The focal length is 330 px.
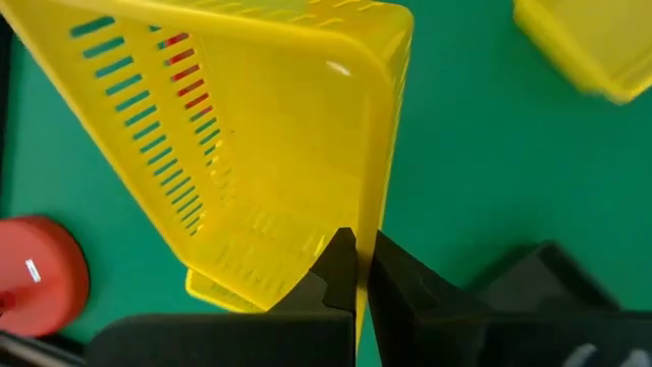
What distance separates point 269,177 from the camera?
197 millimetres

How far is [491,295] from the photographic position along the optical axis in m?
0.30

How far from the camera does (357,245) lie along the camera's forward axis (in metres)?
0.09

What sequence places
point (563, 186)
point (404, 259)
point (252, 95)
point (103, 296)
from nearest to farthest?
point (404, 259)
point (252, 95)
point (563, 186)
point (103, 296)

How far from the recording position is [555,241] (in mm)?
292

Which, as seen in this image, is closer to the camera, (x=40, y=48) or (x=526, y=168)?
(x=40, y=48)

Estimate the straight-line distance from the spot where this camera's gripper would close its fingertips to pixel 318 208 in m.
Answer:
0.09

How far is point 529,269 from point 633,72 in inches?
6.90

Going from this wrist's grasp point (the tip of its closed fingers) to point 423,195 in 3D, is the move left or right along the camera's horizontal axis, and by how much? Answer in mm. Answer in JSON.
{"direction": "right", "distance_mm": 79}

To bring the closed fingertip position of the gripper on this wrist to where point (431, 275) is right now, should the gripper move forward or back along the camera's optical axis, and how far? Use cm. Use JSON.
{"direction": "back", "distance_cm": 3.9}

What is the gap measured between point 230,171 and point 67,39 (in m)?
0.11

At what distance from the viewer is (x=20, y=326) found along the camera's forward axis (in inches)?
15.49

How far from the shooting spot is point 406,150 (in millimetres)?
307

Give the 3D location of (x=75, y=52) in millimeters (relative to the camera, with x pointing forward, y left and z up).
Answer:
(116, 90, 48)

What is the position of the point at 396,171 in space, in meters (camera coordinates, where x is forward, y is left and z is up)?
(0.311, -0.064, 0.014)

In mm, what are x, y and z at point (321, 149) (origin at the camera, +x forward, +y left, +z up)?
(166, 4, 19)

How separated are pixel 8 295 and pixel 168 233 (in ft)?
1.19

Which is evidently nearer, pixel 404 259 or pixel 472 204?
pixel 404 259

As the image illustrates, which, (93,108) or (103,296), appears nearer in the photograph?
(93,108)

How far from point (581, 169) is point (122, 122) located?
33.8 cm

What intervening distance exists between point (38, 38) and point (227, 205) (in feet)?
0.42

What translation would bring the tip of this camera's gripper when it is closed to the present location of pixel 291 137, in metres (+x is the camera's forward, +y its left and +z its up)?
(0.059, 0.029, 0.044)

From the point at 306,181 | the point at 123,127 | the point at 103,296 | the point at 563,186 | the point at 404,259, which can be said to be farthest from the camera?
the point at 103,296

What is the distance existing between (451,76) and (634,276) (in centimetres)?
23.6

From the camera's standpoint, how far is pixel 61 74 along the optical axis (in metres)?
0.11

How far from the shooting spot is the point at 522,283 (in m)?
0.30

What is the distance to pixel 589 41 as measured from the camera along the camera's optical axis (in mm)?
267
